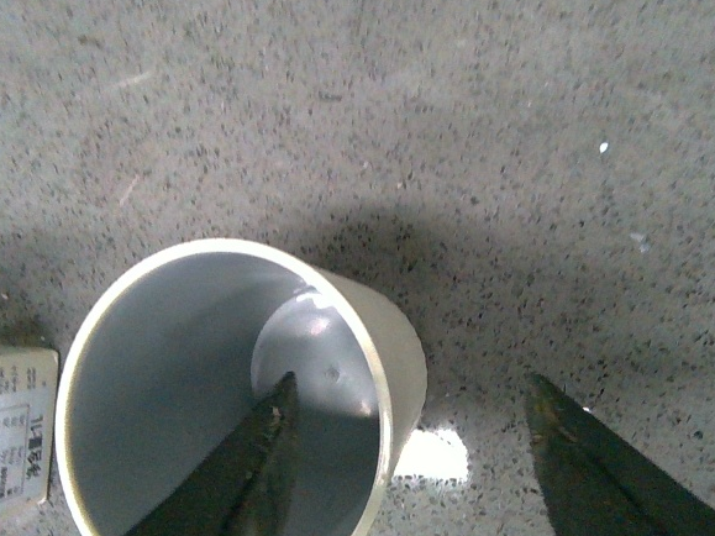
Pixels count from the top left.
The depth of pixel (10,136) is 0.253m.
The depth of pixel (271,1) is 0.222m.
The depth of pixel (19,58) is 0.256m.
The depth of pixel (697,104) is 0.175m.
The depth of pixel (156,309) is 0.129m.
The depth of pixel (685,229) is 0.172m.
